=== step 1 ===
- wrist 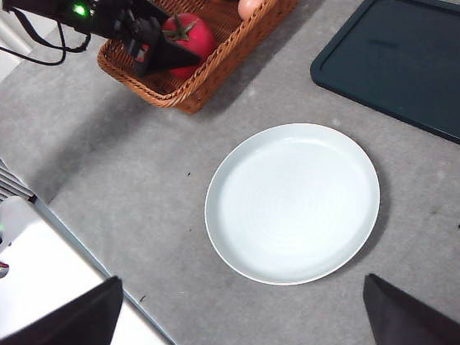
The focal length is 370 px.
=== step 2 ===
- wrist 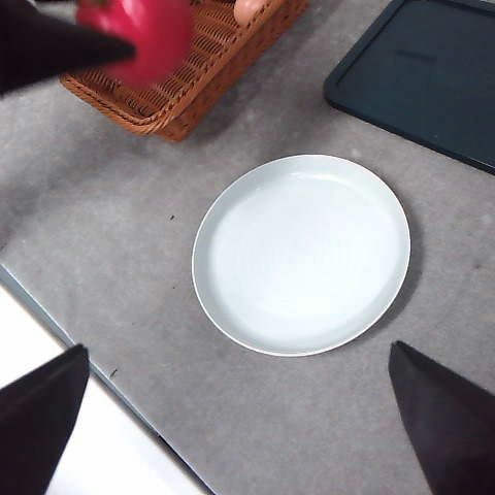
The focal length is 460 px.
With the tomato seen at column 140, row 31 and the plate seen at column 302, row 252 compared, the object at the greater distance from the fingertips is the plate.
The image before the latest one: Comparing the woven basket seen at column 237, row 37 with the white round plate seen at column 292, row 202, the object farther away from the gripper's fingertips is the woven basket.
